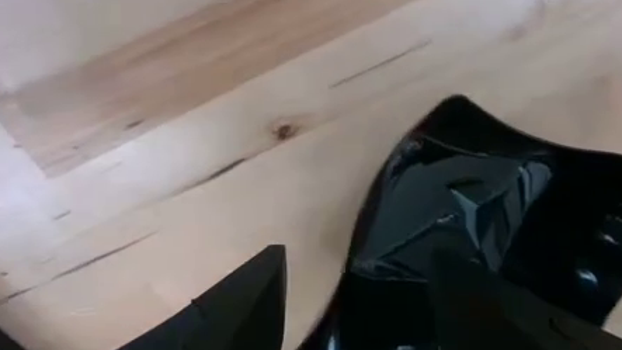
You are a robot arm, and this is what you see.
1. how far away is the wavy-edged plate at pixel (513, 266) from the camera in this shot
around 0.109m
2. Which lies at the greater depth: the point at (318, 142) or the point at (77, 26)?
the point at (318, 142)
3. depth of the point at (489, 166)
around 0.099m
4. So how far away from us is the point at (107, 135) in this picture?
around 0.121m
5. the depth at the point at (136, 86)?
around 0.116m
6. Please estimate how far the wavy-edged plate at pixel (513, 266) lies from the point at (318, 142).
around 0.060m
7. How far does the camera sit from the point at (312, 14)?
around 0.112m
8. I want to know how far the point at (107, 135) is from the point at (489, 166).
around 0.096m
